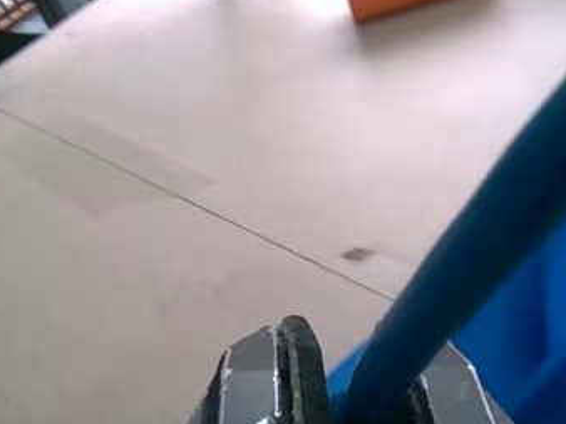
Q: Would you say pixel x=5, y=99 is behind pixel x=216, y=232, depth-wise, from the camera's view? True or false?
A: True.
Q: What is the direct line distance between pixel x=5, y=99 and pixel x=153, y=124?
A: 22.4 centimetres.
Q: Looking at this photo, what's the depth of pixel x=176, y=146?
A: 48.7 centimetres.
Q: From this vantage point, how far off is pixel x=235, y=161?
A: 44.7 centimetres.
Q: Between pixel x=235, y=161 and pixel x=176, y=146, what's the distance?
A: 6.2 centimetres.
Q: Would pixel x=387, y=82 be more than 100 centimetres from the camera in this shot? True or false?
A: False.
